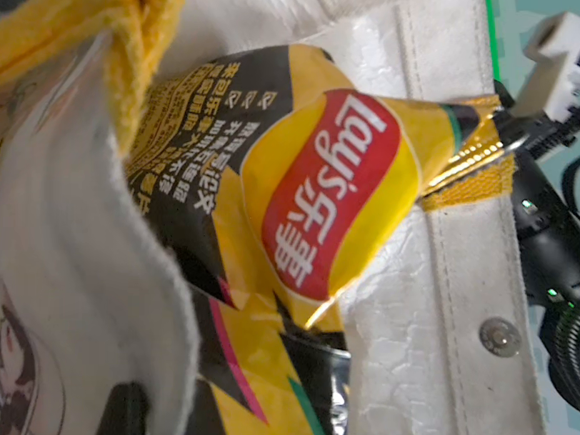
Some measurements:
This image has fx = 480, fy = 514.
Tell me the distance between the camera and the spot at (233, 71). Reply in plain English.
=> The distance between the lens and the spot at (233, 71) is 13.8 centimetres.
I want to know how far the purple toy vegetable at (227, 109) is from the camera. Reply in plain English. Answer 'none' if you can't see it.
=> none
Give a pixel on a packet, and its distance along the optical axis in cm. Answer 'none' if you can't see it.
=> (318, 199), 12.4 centimetres
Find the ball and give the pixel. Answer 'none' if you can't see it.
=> none
